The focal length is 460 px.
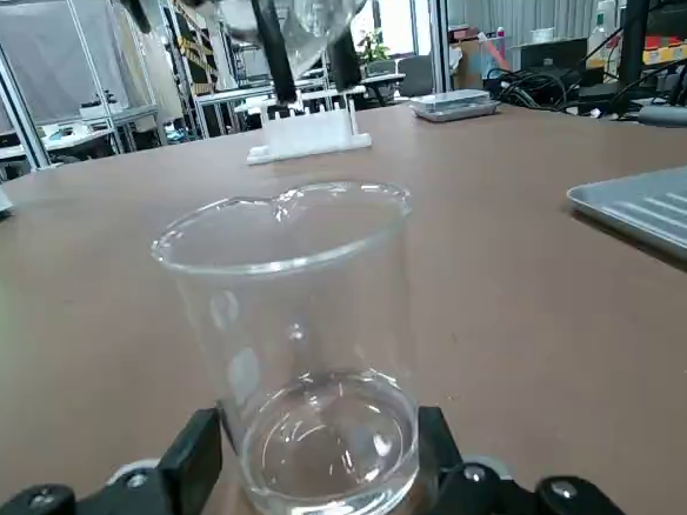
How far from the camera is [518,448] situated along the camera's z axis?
165mm

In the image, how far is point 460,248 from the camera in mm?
338

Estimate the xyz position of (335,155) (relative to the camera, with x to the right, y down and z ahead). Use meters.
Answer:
(-0.013, -0.173, 0.775)

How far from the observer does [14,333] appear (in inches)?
12.72

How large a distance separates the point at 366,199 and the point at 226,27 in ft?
0.88

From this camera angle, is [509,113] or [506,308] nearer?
[506,308]

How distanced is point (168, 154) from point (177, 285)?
0.88m

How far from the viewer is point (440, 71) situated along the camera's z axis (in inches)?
52.30

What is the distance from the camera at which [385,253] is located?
136mm

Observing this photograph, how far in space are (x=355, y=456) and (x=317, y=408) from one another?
0.02 metres

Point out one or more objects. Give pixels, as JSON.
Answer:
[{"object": "beaker", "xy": [299, 353]}]

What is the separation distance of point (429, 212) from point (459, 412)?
263 millimetres

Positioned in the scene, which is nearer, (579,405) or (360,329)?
(360,329)

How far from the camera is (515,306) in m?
0.25

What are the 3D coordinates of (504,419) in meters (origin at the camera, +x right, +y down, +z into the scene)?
(0.064, 0.064, 0.179)

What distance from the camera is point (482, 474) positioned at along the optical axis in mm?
101

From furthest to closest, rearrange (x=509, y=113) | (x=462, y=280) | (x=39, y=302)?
1. (x=509, y=113)
2. (x=39, y=302)
3. (x=462, y=280)

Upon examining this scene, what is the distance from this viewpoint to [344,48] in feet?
1.18
